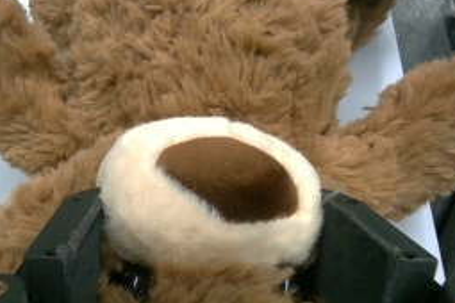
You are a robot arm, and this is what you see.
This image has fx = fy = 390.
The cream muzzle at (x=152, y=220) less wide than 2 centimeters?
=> No
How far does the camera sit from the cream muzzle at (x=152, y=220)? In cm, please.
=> About 8.8 centimeters
